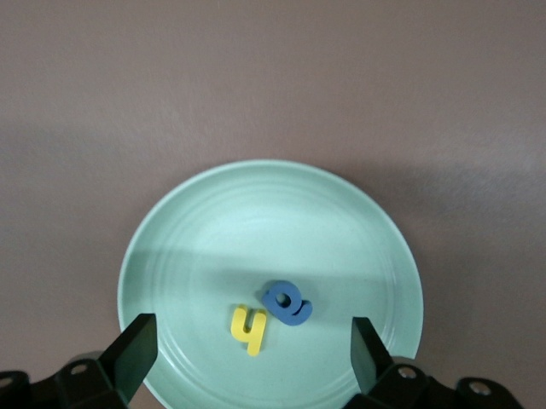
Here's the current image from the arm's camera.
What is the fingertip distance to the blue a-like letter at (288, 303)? 7.3 centimetres.
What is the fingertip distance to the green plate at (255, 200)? 9.0 centimetres.
